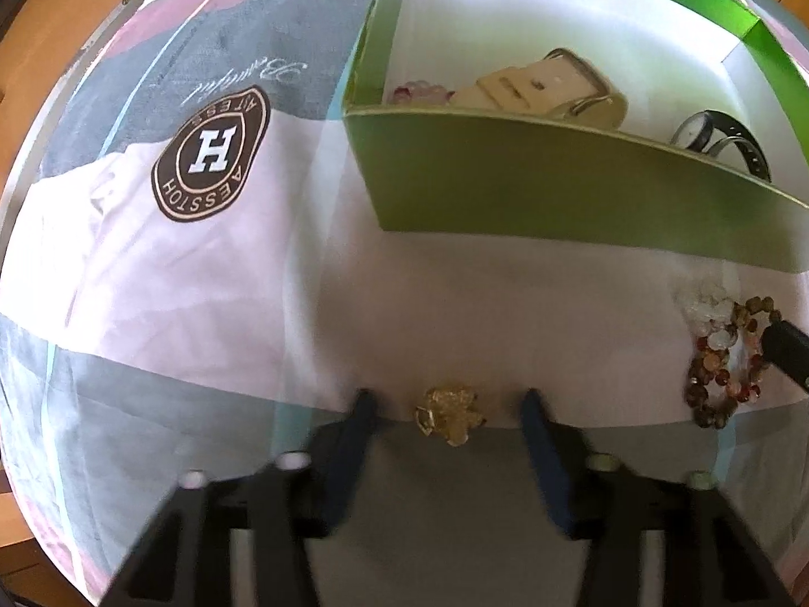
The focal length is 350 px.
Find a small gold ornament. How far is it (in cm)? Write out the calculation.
Position in the image: (447, 414)
Endpoints: (426, 392), (469, 431)
Size in pixels = sqrt((469 - 426)^2 + (431 - 392)^2) = 58 px
Physical size ≈ 2.0 cm
Distance = focal length * physical size / size in pixels = 350 * 2.0 / 58 = 12.1 cm
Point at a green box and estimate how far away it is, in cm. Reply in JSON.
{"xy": [503, 174], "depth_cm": 9.0}
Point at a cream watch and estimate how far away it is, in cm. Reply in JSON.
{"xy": [536, 90], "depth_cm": 8.3}
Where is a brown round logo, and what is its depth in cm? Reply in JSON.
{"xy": [212, 157], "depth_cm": 13.6}
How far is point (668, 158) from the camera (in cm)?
7.1
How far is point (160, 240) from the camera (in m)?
0.127
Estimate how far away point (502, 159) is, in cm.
8.2
